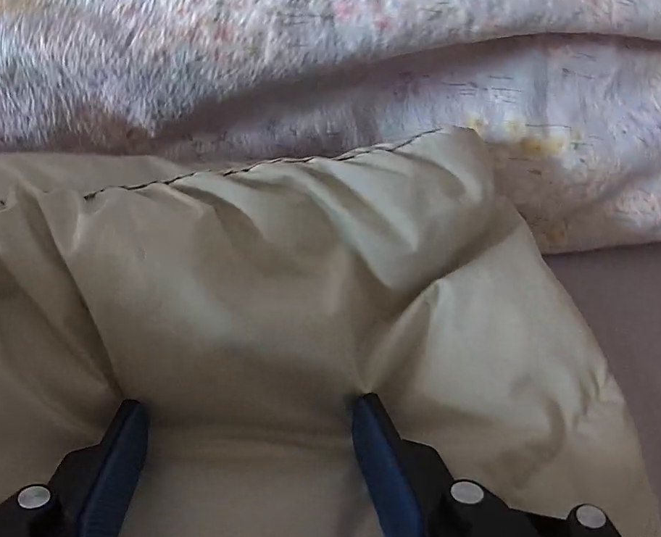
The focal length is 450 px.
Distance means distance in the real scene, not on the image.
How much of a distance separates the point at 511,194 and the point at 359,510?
0.501ft

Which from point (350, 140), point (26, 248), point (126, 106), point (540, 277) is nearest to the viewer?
point (26, 248)

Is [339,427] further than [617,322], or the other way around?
[617,322]

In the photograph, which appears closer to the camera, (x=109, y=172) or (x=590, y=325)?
(x=109, y=172)

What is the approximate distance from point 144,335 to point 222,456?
37mm

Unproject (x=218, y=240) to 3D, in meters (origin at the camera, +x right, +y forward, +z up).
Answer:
(-0.029, 0.114, 0.007)

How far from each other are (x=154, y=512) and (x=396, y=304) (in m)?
0.08

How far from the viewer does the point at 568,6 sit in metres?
0.14

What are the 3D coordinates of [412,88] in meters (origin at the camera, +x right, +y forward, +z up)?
(0.038, 0.182, 0.077)

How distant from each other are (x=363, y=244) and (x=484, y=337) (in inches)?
1.65

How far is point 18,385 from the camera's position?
89mm

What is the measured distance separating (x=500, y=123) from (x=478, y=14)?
0.179 ft

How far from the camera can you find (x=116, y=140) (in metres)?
0.17

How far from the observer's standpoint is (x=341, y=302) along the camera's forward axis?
0.12m

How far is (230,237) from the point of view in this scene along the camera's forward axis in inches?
4.57

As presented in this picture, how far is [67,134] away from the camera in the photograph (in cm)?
16.0

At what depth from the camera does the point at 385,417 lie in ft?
0.34

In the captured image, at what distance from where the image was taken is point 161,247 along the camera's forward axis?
10.8 centimetres

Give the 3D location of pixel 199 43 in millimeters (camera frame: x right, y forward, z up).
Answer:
(-43, 142, 81)

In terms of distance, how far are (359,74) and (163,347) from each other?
13.0 centimetres

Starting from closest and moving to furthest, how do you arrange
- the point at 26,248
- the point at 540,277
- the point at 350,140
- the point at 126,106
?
the point at 26,248 < the point at 540,277 < the point at 126,106 < the point at 350,140

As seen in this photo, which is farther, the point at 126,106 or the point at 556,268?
the point at 556,268

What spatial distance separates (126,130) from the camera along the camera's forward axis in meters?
0.17
